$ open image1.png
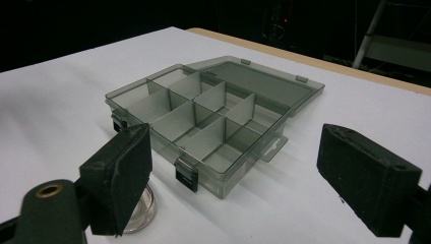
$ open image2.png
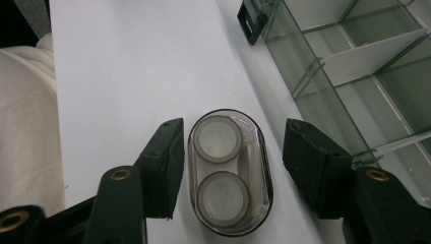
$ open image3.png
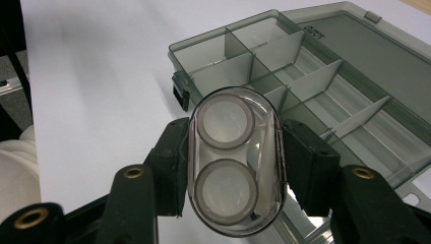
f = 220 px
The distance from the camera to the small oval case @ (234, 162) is 8 centimetres.
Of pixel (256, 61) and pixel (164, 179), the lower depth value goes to pixel (164, 179).
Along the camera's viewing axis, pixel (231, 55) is 24 centimetres out.
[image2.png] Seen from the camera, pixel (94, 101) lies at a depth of 14 centimetres.
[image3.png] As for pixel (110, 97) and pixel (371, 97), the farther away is pixel (110, 97).
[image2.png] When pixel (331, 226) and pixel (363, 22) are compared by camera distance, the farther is pixel (363, 22).
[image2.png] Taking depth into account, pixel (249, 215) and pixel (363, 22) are 15 centimetres apart.
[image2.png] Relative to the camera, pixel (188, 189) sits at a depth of 12 centimetres.
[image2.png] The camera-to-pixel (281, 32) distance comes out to 13 centimetres.
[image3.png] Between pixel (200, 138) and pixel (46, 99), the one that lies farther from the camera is pixel (46, 99).
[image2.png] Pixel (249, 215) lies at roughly 10 centimetres from the camera.
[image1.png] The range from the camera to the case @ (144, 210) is 20 centimetres.
